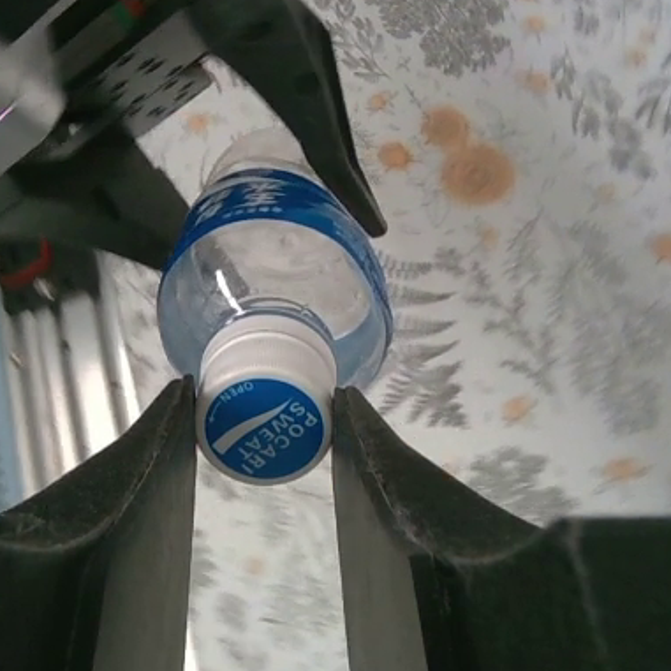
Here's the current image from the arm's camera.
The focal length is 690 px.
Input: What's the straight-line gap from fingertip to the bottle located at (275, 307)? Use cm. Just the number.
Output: 2.1
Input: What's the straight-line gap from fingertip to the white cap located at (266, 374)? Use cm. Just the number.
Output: 1.4
